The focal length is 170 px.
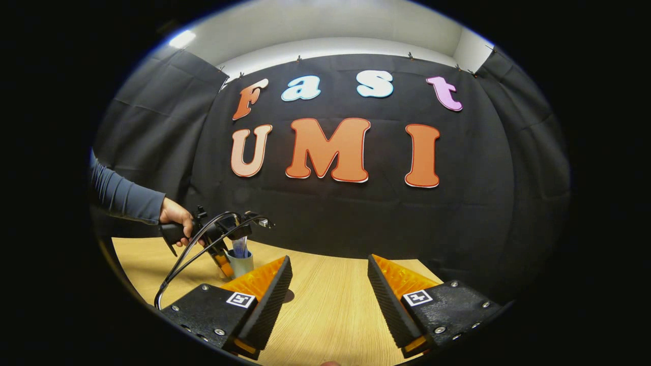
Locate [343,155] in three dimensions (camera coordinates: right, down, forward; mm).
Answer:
(61, -134, 600)

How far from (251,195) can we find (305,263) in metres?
0.445

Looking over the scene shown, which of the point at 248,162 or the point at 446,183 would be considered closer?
the point at 446,183

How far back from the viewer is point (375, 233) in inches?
22.89

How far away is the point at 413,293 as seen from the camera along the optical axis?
0.215 feet

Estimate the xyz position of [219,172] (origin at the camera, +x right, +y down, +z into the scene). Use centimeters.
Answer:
(-61.1, -9.8, 78.0)

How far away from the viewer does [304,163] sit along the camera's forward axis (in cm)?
64.7

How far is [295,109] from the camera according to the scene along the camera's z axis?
667 millimetres

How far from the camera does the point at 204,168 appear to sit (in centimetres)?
78.4

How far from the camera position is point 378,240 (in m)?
0.578

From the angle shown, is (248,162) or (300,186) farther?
(248,162)

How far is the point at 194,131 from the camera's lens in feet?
2.413

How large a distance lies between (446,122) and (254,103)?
38.13 inches

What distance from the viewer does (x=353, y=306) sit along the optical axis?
0.919 feet

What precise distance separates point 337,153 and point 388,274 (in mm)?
552

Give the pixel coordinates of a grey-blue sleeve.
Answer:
(124, 195)

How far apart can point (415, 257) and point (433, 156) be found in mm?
456
